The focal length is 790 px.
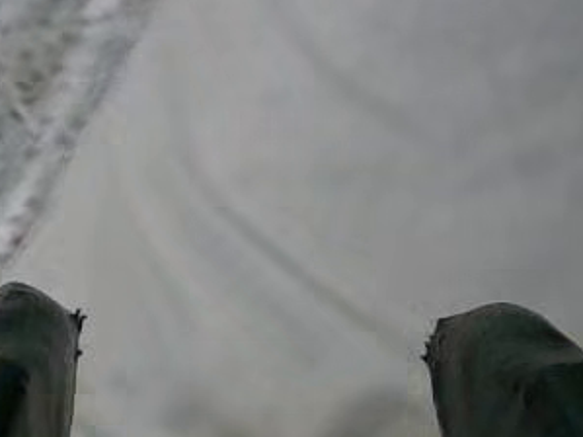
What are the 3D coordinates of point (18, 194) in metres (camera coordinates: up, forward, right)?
(0.014, 0.415, -0.147)

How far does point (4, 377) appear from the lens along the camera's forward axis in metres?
0.069

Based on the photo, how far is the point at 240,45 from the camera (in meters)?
0.307

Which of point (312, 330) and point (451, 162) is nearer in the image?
point (312, 330)

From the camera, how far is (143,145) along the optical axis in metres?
0.284

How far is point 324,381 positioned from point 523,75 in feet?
0.463

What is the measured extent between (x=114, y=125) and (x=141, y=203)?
0.066 m

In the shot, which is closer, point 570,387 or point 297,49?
point 570,387

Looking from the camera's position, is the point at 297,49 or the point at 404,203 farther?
the point at 297,49

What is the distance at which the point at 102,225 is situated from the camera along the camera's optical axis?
0.264 m

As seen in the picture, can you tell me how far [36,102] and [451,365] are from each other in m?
0.410

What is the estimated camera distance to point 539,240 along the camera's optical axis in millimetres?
244

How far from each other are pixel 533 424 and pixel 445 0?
0.260m

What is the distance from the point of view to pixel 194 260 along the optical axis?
239mm

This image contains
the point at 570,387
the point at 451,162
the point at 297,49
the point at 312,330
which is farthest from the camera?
the point at 297,49

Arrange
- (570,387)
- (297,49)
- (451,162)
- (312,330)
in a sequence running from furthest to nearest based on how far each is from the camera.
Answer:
(297,49)
(451,162)
(312,330)
(570,387)

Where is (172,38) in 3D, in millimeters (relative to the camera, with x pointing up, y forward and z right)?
(77, 346, -52)

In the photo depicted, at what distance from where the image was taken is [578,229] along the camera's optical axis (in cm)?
25.0

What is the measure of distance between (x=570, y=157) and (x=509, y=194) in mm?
29

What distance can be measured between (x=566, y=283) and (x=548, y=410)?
0.169m

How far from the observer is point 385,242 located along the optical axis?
23.7cm

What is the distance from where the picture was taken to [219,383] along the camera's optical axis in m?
0.213

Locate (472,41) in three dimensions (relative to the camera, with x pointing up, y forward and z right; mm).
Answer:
(62, 298, 63)
